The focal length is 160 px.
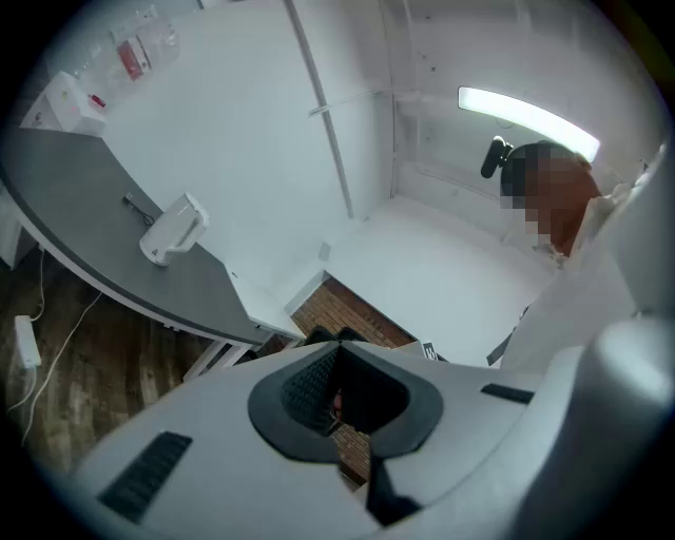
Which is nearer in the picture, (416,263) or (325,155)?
(325,155)

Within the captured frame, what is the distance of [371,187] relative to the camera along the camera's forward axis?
184.3 cm

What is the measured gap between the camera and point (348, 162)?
4.606 feet

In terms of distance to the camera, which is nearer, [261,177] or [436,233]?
[261,177]

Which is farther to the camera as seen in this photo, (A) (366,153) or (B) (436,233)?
(B) (436,233)

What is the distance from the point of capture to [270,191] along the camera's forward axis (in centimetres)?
111.1

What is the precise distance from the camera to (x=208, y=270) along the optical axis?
77.4cm

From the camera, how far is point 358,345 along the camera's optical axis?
0.099 m

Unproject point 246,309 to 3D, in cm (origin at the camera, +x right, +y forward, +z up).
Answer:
(-53.3, 85.2, -25.9)

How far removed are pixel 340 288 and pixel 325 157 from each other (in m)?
1.369

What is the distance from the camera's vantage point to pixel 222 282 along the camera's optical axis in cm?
83.7

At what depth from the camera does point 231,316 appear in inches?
25.54

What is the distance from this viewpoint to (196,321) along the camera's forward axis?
41.2cm

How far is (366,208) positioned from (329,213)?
0.595 meters

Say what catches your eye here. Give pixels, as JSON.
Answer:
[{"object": "kettle", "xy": [174, 228]}]

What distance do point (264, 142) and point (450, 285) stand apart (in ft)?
6.676

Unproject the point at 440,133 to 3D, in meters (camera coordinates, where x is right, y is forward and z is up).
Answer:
(1.226, 1.361, 1.570)

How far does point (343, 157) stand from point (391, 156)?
0.874 metres
